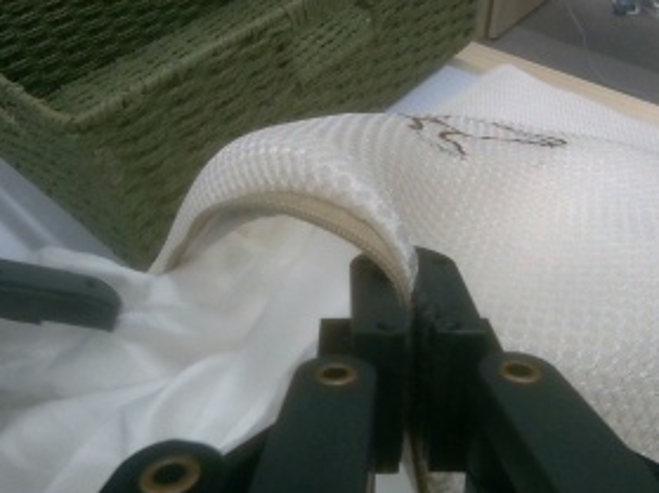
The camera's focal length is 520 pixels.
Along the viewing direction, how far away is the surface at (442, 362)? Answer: Around 3.0 in.
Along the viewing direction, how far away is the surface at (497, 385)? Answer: Around 2.6 in.
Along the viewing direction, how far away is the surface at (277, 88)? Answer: Around 13.0 in.
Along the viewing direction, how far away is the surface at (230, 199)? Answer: Around 5.8 in.
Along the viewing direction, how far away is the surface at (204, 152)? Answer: Around 12.2 in.
